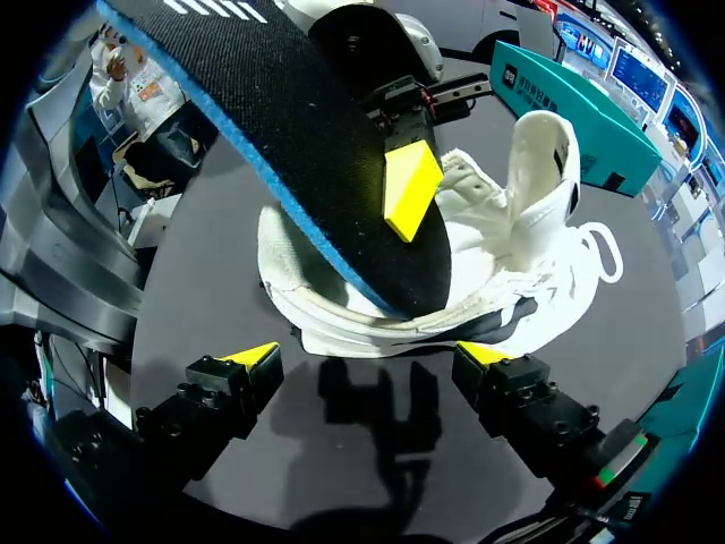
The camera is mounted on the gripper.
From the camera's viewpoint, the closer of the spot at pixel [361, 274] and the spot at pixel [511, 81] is the spot at pixel [361, 274].
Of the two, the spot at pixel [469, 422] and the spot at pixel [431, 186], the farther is the spot at pixel [469, 422].
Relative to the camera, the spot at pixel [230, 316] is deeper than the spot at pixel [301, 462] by 0.06 meters.
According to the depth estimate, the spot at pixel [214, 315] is 0.21 meters from the camera.
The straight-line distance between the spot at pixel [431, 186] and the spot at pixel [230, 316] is 0.21 meters.
